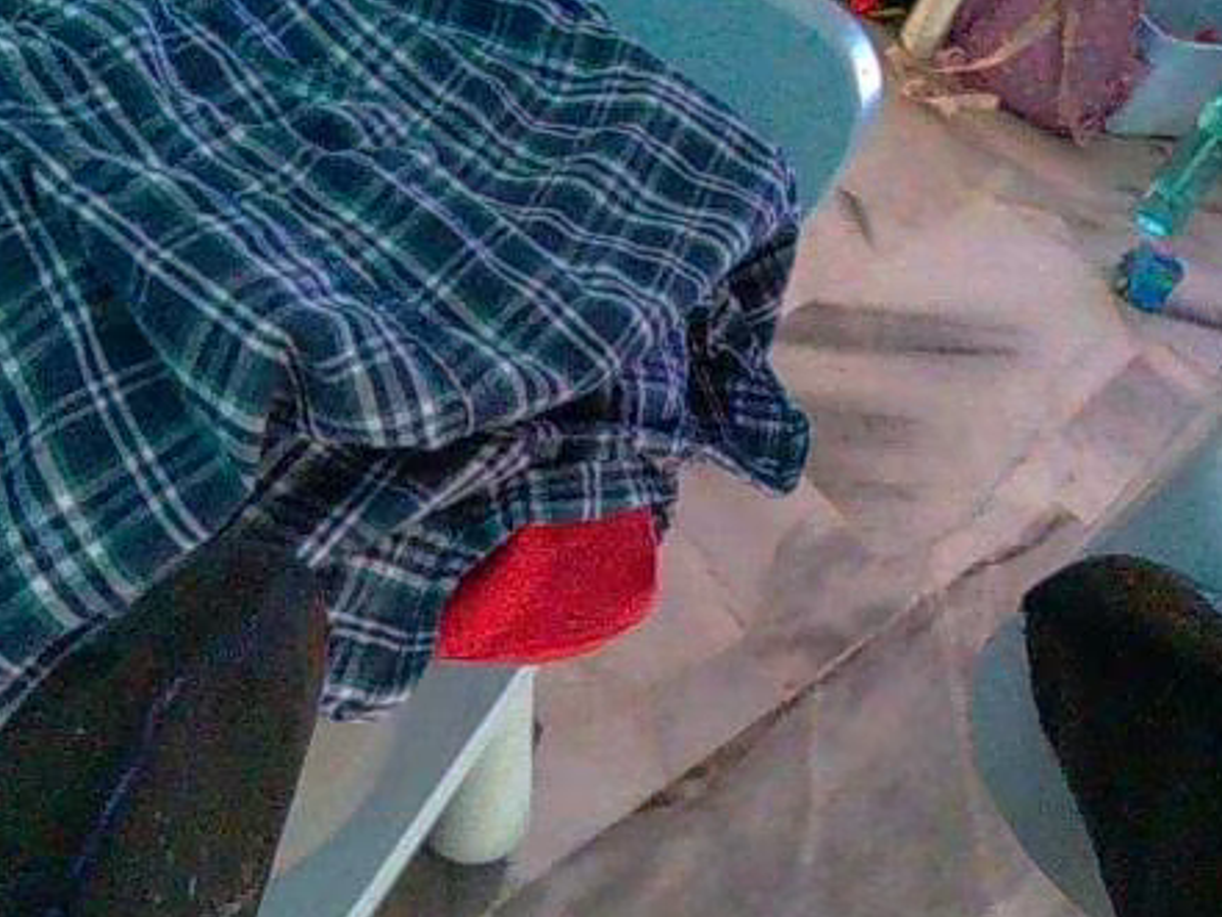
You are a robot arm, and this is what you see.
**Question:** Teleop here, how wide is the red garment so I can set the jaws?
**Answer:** 0.029 m

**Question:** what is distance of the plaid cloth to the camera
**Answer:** 0.189 m

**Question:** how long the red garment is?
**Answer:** 0.046 m

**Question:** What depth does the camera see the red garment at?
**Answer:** 0.237 m

